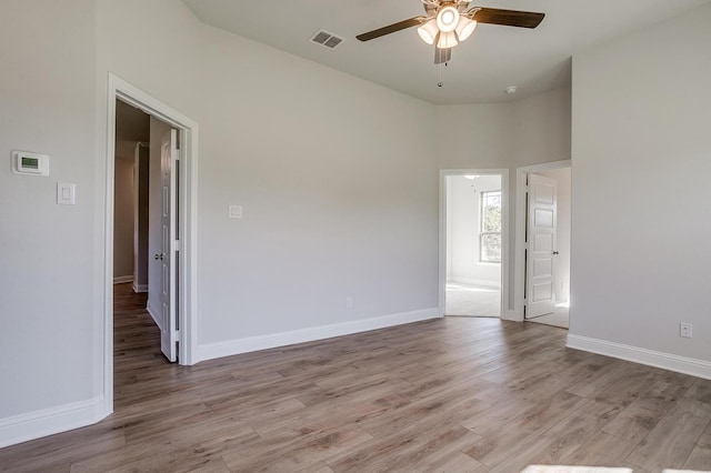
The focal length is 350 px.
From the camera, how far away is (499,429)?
2131mm

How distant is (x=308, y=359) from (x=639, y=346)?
319 centimetres

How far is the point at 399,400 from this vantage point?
251 cm

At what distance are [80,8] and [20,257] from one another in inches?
59.2

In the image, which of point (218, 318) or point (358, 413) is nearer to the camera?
point (358, 413)

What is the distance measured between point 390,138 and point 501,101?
1.81 meters

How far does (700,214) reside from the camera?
297 centimetres

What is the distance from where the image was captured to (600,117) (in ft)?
11.7

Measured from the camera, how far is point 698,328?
2.99m

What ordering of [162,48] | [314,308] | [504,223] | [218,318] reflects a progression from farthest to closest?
[504,223] > [314,308] > [218,318] > [162,48]

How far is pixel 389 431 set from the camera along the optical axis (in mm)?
2104

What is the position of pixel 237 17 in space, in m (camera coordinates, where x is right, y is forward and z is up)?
(-1.07, 3.12, 1.98)

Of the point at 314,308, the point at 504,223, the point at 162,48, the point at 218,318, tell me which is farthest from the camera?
the point at 504,223

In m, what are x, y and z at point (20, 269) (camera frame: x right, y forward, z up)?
(-1.87, 1.93, -0.18)

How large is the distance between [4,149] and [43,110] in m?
0.30

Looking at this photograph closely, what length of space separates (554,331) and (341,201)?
3162 millimetres

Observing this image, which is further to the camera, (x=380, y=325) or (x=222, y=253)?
(x=380, y=325)

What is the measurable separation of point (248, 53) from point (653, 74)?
153 inches

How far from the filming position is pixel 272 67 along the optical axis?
365cm

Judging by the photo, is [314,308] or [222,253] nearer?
[222,253]

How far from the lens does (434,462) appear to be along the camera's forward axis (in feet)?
5.93

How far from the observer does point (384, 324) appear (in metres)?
4.54

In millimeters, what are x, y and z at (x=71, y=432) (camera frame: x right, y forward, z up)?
(-1675, 2037, -1157)
